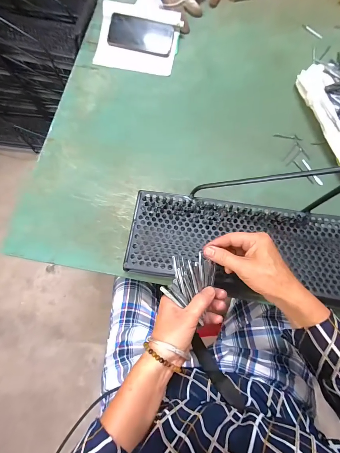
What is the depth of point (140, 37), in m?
0.60
